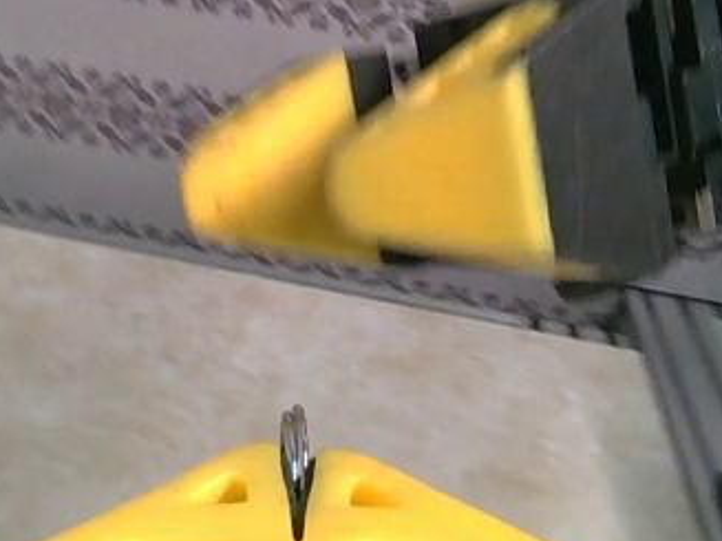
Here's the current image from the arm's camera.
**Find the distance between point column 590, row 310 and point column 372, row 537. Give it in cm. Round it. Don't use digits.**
Sixty-eight centimetres

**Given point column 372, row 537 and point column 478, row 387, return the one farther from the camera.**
Point column 478, row 387

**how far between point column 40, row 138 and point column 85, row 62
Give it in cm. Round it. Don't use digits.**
Eight centimetres

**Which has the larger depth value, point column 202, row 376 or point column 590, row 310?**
Point column 590, row 310

